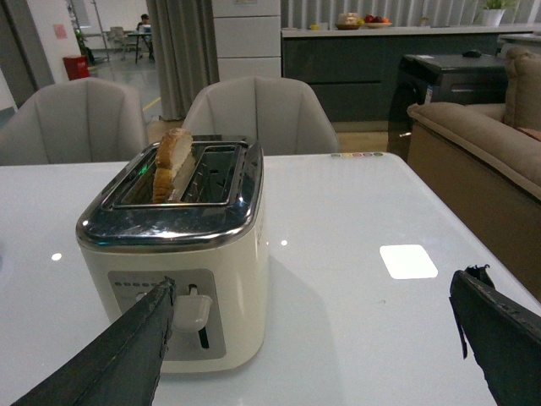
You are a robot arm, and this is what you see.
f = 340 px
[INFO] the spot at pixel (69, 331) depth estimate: 41 centimetres
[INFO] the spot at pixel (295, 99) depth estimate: 102 centimetres
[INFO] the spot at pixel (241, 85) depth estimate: 104 centimetres
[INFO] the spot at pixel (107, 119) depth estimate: 101 centimetres
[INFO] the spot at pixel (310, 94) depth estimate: 102 centimetres
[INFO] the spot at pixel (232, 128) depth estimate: 104 centimetres
